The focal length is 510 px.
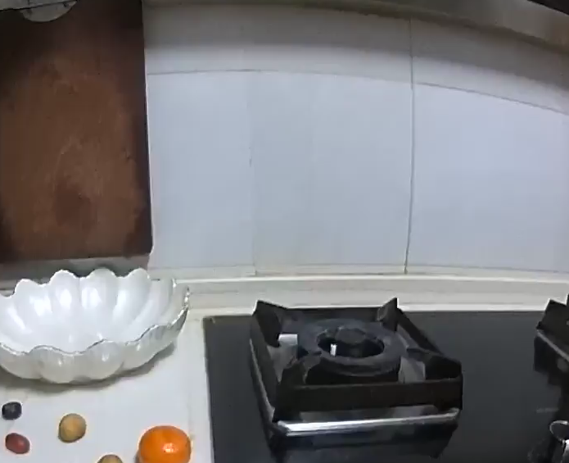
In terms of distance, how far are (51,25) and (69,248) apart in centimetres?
33.4

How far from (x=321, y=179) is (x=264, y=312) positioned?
0.25 m

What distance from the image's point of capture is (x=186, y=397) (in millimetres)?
504

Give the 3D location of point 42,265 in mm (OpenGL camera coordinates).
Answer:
(-368, -41, -711)

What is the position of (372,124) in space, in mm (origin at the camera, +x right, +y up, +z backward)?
(139, 167, -763)

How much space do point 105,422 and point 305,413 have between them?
0.20m

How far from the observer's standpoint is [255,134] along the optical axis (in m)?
0.73

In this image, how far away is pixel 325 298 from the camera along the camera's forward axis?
2.598 feet

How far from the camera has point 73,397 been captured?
0.49m

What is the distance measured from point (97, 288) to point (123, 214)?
0.12m

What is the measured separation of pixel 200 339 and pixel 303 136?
1.093 ft

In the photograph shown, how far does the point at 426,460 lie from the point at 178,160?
51.8cm

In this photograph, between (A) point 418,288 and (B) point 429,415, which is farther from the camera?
(A) point 418,288

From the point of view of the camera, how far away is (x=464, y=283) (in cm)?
82.8

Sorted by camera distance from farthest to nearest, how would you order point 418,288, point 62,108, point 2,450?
1. point 418,288
2. point 62,108
3. point 2,450

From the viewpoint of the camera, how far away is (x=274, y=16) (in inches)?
27.57

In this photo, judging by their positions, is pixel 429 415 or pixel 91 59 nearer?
pixel 429 415

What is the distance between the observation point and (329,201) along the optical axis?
77.7 cm

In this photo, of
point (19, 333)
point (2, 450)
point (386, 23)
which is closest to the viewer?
point (2, 450)

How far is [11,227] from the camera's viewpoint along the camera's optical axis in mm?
665

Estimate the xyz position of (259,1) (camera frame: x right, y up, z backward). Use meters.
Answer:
(-0.019, 0.340, -0.689)

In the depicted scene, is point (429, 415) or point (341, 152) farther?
point (341, 152)

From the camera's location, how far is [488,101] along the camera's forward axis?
30.97 inches
